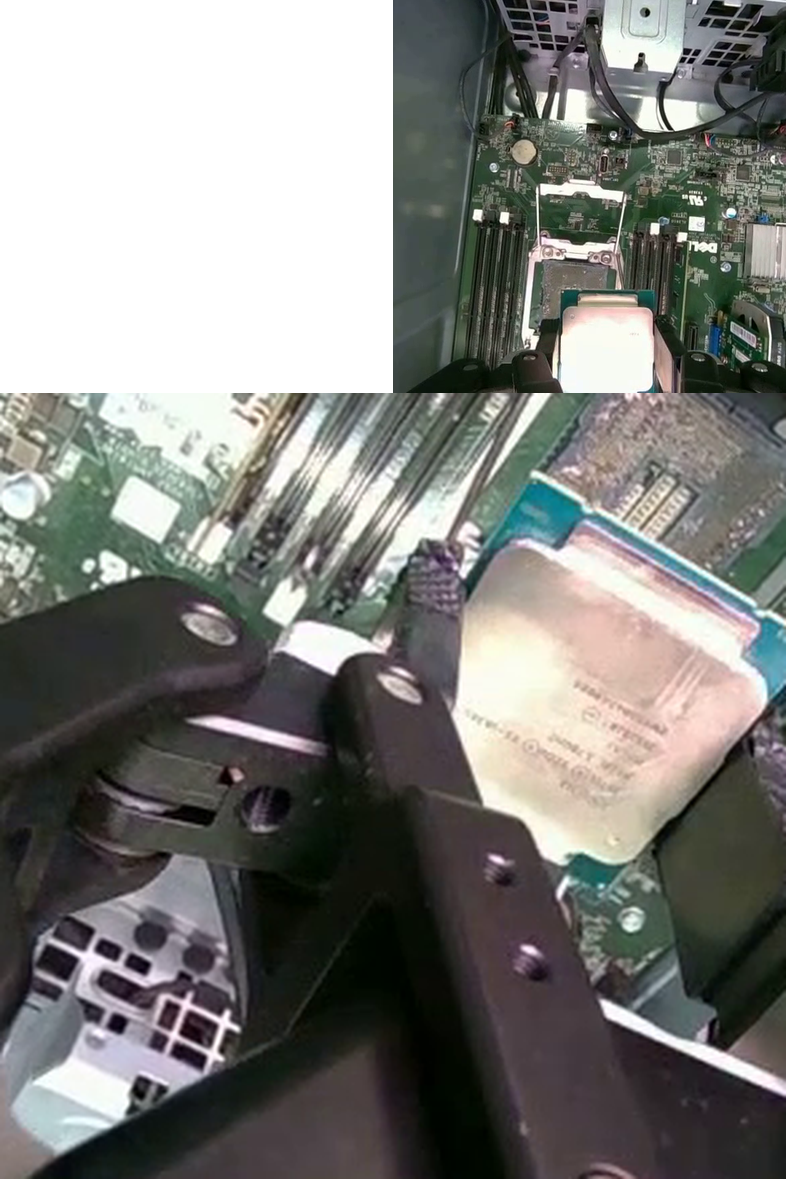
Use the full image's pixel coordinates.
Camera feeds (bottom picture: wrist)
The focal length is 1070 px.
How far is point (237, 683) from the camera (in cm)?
10.2
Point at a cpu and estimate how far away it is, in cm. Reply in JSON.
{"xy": [613, 692], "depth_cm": 14.3}
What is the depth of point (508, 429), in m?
0.23
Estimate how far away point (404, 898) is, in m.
0.08
